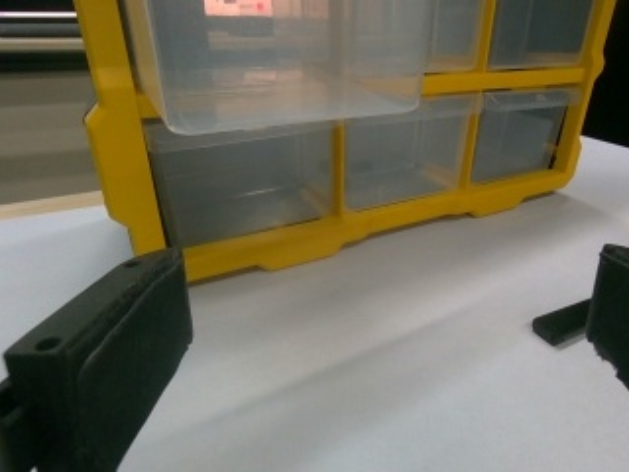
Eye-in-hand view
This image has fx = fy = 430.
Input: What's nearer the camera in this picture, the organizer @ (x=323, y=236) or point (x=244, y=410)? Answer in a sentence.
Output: Pretty sure it's point (x=244, y=410).
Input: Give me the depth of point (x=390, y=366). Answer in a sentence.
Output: Point (x=390, y=366) sits about 217 millimetres away.
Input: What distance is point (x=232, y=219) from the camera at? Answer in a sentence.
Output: The camera is 284 millimetres from point (x=232, y=219).
